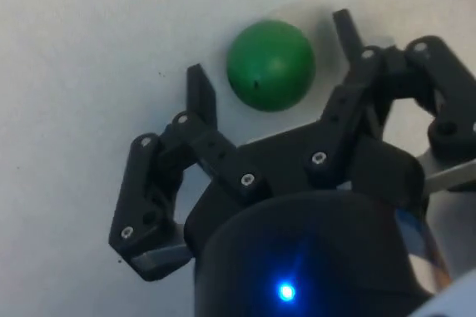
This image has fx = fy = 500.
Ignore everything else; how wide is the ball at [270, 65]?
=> 4cm.
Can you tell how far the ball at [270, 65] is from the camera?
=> 23cm.
